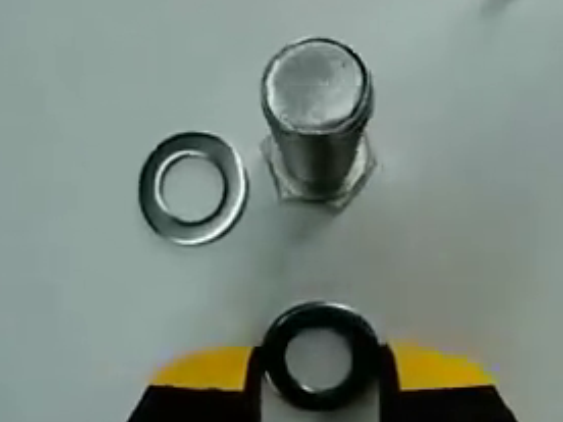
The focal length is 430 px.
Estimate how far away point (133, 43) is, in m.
0.14
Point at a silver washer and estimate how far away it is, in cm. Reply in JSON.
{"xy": [213, 149], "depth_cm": 13.7}
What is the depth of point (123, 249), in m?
0.13
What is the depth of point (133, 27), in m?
0.15
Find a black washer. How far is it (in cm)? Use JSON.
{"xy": [317, 314], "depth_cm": 12.5}
